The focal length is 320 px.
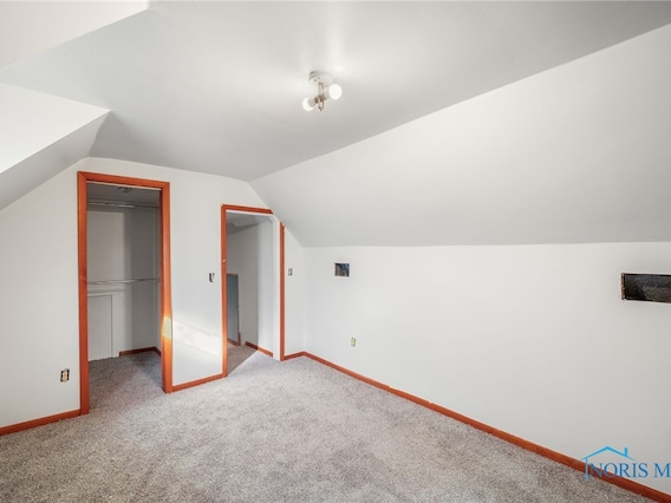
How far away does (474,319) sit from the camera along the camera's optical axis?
272 cm

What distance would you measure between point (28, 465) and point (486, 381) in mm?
3438

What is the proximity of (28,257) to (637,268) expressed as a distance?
452cm

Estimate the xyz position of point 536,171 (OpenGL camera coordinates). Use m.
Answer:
(1.24, 0.49, -1.96)

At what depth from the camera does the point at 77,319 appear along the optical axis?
112 inches

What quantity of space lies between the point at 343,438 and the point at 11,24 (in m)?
2.92

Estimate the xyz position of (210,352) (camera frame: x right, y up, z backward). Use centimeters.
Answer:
(-144, -116, -363)

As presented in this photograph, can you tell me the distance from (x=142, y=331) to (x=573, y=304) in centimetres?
533

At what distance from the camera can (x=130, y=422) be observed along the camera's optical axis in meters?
2.74

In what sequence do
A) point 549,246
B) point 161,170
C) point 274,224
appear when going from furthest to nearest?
1. point 274,224
2. point 161,170
3. point 549,246

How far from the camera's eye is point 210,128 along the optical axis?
233 cm

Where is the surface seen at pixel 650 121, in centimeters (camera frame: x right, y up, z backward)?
(148, 61, -150)

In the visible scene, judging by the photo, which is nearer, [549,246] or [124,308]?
[549,246]

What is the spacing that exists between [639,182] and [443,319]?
1.70 metres

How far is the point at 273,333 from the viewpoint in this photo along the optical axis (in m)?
4.44

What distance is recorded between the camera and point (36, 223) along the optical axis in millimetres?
2667

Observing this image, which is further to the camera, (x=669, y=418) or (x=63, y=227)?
(x=63, y=227)

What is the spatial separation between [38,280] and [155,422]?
5.18ft

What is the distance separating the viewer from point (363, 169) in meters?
2.72

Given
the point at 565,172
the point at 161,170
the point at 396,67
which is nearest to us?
the point at 396,67

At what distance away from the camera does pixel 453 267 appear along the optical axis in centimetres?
287

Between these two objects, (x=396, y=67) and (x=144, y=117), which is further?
(x=144, y=117)

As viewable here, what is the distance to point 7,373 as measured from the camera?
2.55 metres
